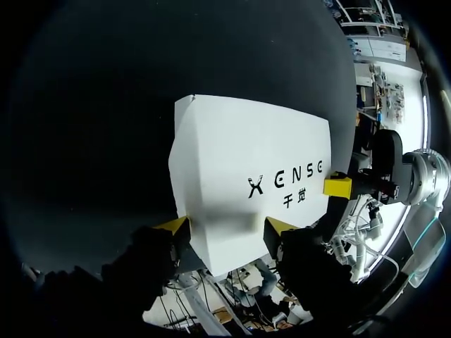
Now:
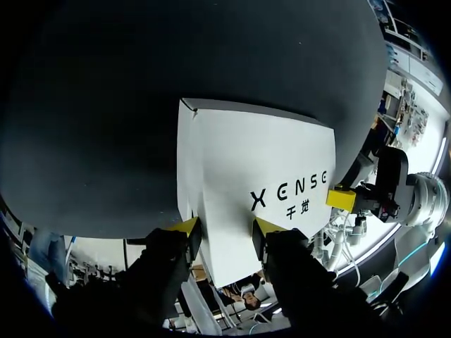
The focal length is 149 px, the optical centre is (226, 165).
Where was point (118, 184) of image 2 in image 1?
[111, 209]
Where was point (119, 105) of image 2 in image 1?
[112, 110]
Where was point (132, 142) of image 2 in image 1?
[126, 153]
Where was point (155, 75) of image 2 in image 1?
[148, 79]
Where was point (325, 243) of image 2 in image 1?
[345, 250]
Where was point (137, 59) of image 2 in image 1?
[130, 65]
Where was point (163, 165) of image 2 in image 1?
[163, 181]
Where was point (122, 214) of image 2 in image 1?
[122, 251]
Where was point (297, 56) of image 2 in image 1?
[272, 56]
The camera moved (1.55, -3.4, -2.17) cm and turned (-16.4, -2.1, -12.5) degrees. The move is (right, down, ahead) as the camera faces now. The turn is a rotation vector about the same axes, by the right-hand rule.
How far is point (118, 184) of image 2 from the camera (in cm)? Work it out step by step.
Match in image 1: (111, 209)
Lens distortion: too large to triangulate
Depth ≈ 13.3 cm
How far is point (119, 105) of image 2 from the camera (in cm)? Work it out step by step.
Match in image 1: (112, 110)
Lens distortion: too large to triangulate
Depth ≈ 9.2 cm
